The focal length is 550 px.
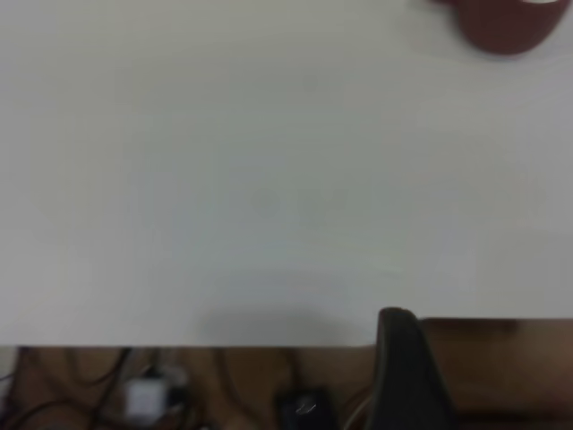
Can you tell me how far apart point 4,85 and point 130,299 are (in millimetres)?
236

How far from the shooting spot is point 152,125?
1.670 ft

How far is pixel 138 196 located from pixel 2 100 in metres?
0.159

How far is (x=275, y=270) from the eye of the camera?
48.5cm

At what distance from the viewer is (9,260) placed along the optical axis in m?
0.491

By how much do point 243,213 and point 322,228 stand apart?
73 millimetres

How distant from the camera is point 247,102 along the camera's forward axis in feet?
1.679

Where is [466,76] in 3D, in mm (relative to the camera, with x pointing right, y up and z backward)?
(161, 135, -513)

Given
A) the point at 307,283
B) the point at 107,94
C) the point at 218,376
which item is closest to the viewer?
the point at 307,283

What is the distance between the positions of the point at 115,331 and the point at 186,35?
11.06 inches

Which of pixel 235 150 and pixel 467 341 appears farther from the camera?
pixel 467 341

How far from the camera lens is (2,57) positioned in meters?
0.522

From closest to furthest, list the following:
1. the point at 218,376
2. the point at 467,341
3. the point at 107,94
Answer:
the point at 107,94 < the point at 467,341 < the point at 218,376

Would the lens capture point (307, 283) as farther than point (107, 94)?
No

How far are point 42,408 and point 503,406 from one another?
3.168ft

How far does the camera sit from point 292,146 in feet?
1.654

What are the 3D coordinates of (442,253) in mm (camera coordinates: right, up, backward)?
(132, -28, -485)

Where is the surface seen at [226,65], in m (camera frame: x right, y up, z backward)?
(-0.063, 0.147, -0.518)

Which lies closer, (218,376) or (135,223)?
(135,223)

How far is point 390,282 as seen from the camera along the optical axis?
1.580 feet

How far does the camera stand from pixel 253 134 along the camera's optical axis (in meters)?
0.506

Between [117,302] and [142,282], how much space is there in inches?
1.07

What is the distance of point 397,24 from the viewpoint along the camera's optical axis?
1.717 ft
